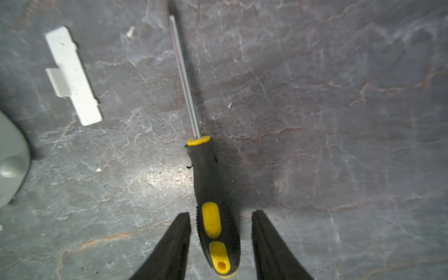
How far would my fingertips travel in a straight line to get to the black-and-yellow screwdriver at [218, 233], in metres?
0.005 metres

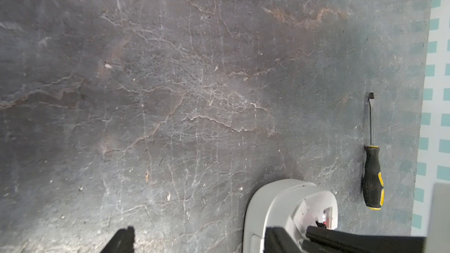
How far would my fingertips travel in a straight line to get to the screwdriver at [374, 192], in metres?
0.364 metres

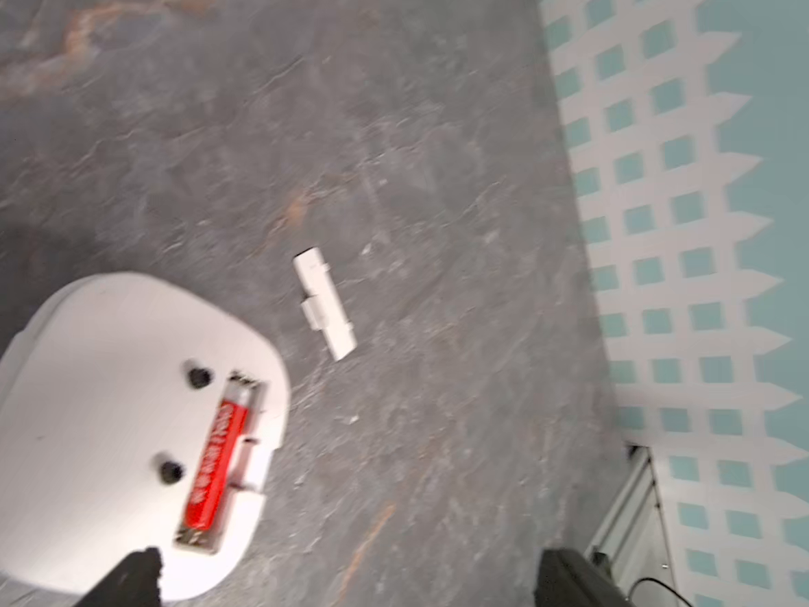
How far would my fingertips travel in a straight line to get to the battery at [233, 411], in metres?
0.084 metres

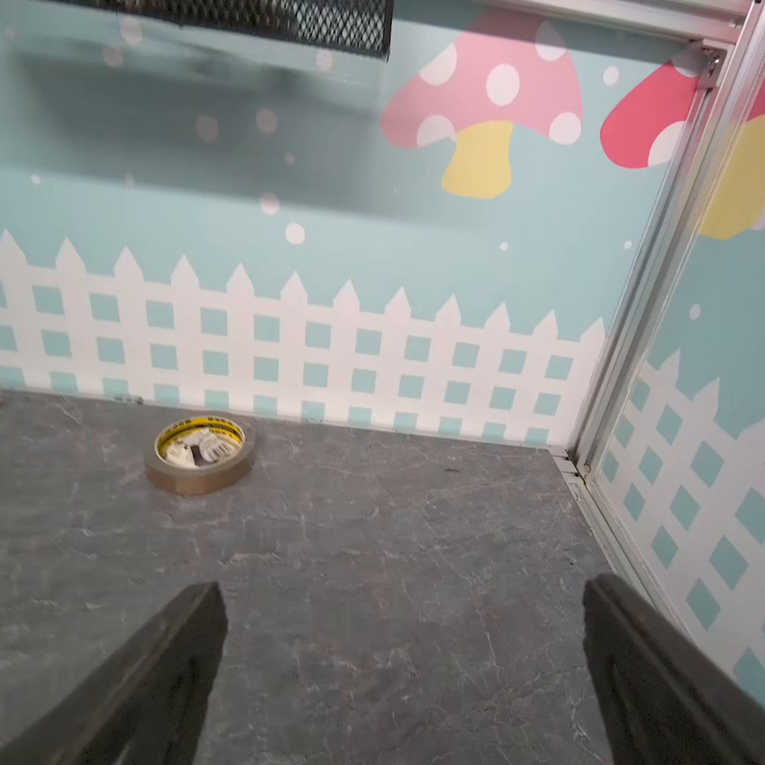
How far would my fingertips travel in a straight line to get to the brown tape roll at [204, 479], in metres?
0.360 metres

